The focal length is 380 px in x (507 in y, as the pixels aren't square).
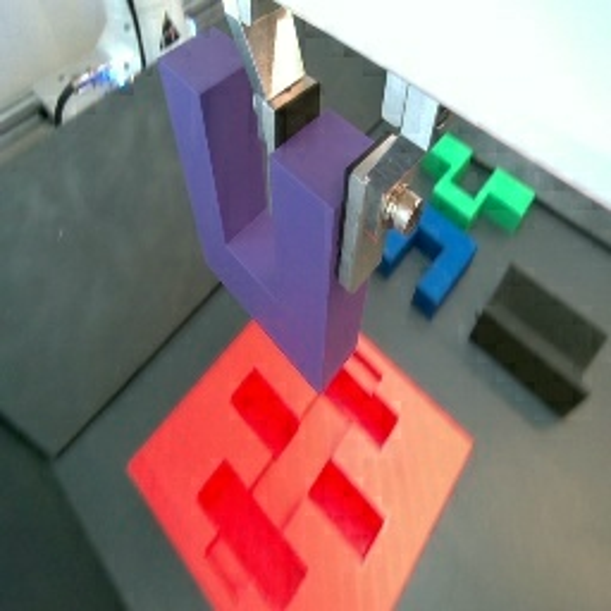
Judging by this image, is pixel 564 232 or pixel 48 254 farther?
pixel 564 232

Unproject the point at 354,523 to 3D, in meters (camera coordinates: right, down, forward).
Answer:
(0.055, 0.157, 0.362)

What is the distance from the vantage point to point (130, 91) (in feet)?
1.35

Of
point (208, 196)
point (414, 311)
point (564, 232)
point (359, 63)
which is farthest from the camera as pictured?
point (359, 63)

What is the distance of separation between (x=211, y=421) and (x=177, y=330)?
140mm

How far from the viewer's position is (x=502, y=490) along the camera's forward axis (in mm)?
383

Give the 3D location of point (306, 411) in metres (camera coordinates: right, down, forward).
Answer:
(0.008, 0.077, 0.371)

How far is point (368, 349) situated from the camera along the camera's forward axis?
0.39 m

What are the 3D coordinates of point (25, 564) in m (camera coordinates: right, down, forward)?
(-0.210, 0.148, 0.285)

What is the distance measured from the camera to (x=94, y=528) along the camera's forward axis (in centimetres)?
36.7

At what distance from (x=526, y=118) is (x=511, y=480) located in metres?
0.41

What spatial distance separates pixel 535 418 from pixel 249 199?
386mm

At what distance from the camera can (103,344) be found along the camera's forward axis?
414 mm

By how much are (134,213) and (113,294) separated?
7.3cm

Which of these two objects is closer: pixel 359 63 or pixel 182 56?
pixel 182 56

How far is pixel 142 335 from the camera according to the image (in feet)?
1.43

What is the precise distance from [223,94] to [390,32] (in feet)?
0.35

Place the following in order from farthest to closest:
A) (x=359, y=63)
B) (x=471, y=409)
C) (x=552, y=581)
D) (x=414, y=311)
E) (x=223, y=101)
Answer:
(x=359, y=63), (x=414, y=311), (x=471, y=409), (x=552, y=581), (x=223, y=101)

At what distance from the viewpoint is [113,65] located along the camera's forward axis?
0.58m

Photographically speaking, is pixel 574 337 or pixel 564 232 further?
pixel 564 232

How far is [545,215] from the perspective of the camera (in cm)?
55.1

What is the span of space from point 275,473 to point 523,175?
50.5cm

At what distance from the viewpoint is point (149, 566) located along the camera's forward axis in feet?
1.16
